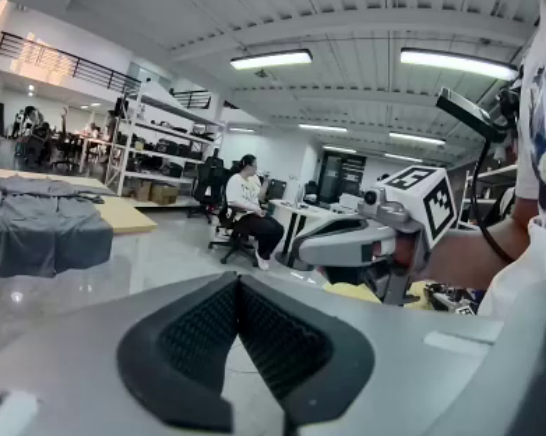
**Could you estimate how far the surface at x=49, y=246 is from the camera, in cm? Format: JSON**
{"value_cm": 47.3}

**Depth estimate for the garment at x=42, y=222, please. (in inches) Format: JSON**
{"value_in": 18.5}

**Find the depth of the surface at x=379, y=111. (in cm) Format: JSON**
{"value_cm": 391.8}

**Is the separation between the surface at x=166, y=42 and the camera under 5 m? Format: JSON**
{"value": true}

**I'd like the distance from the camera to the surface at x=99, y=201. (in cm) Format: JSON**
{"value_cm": 86.3}

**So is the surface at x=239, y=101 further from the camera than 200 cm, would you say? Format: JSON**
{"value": true}

